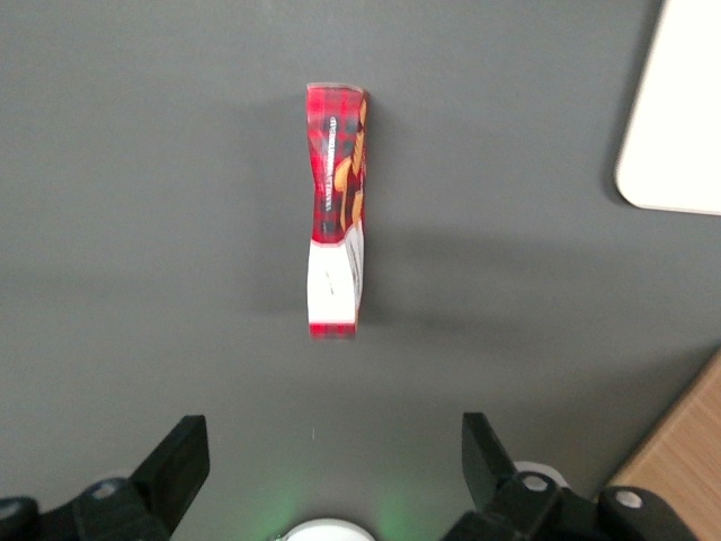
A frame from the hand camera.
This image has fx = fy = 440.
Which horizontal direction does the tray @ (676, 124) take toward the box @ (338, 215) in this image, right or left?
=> left
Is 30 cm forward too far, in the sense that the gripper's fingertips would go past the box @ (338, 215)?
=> yes
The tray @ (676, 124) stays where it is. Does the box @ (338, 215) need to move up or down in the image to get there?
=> up
